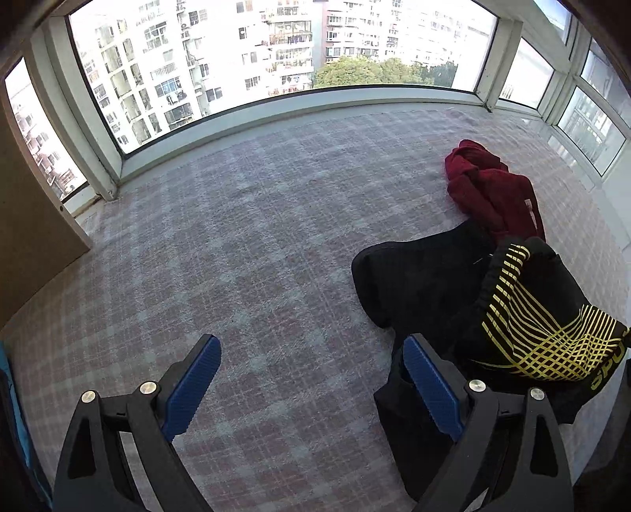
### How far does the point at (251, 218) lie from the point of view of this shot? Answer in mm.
236

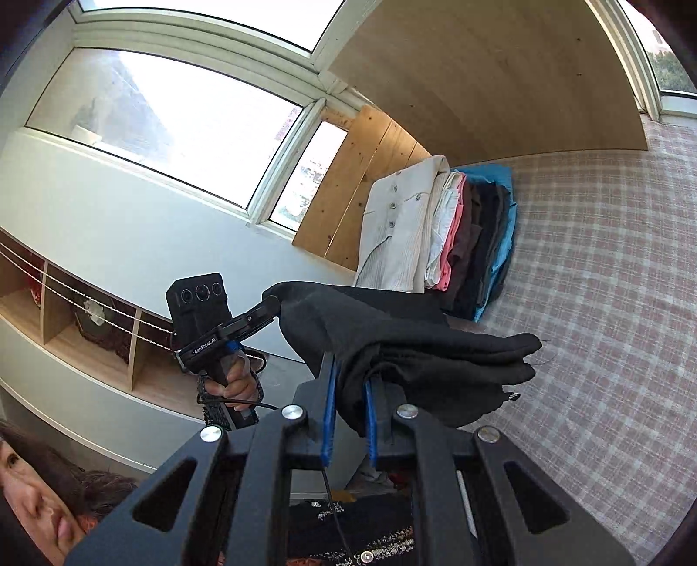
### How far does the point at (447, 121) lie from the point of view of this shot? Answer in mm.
476

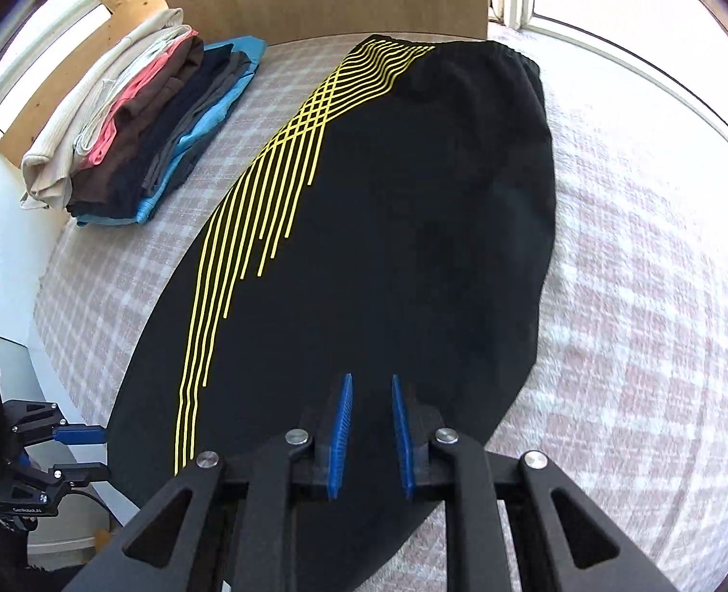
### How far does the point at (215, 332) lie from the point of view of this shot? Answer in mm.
174

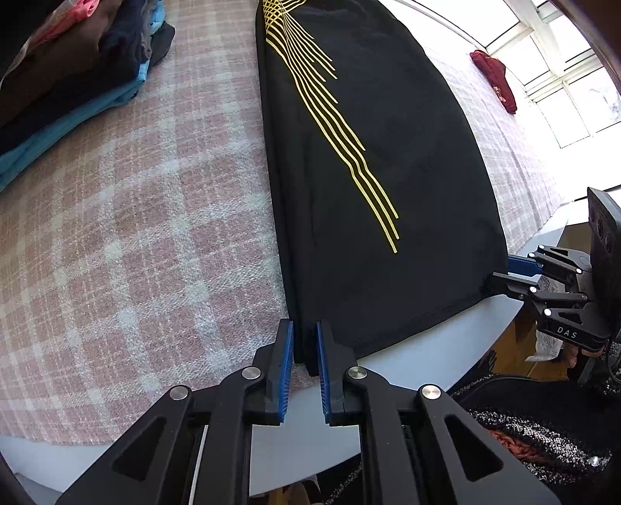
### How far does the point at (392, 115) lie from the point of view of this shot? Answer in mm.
175

